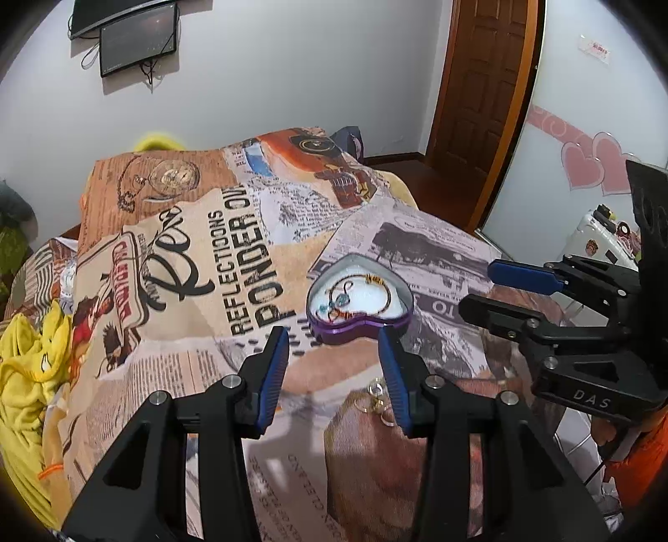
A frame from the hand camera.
Question: Compared to 3in, is the purple heart tin near (363, 324) wider?
[A] No
[B] Yes
Answer: B

Question: Which of these is closer to the viewer: the bed cover near (203, 251) or the purple heart tin near (363, 324)?
[A] the purple heart tin
[B] the bed cover
Answer: A

